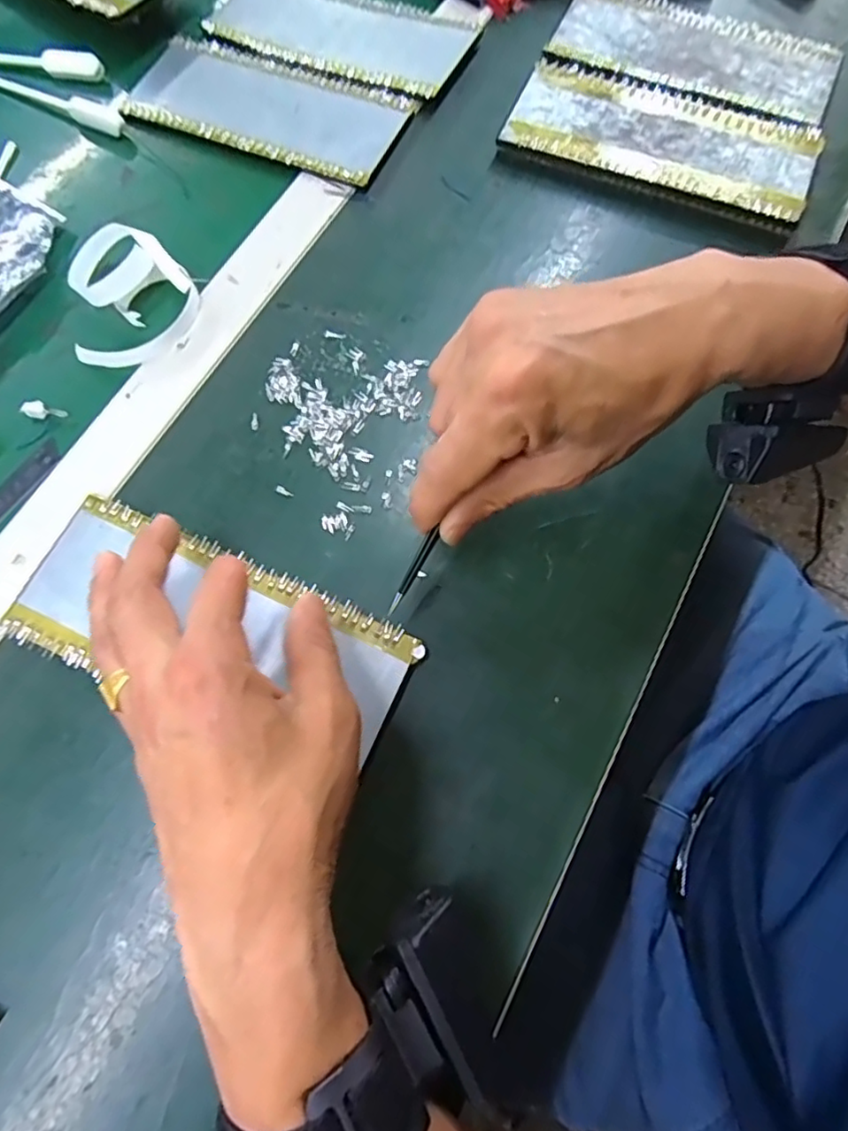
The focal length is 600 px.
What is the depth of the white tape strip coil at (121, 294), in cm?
36.8
